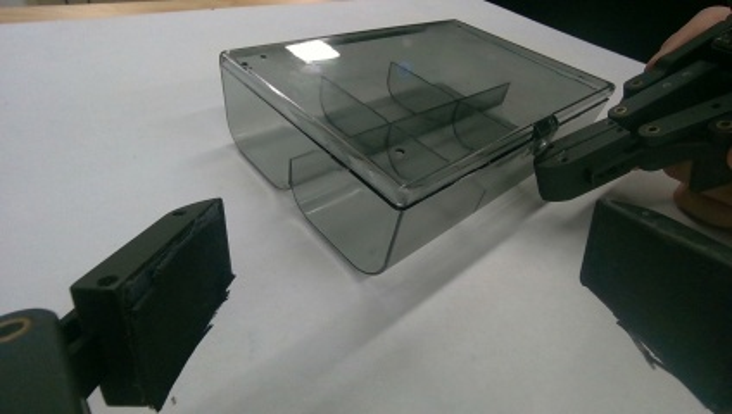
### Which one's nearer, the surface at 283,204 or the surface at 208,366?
Comparing how far the surface at 283,204 and the surface at 208,366 are from the camera, the nearer is the surface at 208,366.

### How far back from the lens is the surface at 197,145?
From the lens, the surface at 197,145 is about 20.0 cm away.

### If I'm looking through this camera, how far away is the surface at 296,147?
In this image, the depth of the surface at 296,147 is roughly 15.3 cm.

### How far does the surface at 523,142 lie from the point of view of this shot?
The surface at 523,142 lies at roughly 15.9 cm from the camera.

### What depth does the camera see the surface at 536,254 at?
Along the camera's viewing axis, the surface at 536,254 is 17.8 cm out.

